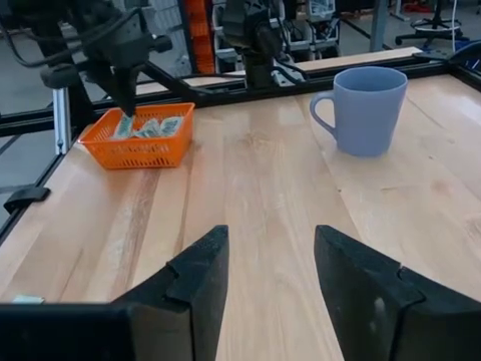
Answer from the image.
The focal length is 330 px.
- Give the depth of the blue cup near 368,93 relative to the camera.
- 37.7 cm
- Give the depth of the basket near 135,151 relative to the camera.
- 46.7 cm
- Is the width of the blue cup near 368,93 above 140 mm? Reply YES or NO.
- NO
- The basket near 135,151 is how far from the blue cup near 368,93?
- 31.9 cm
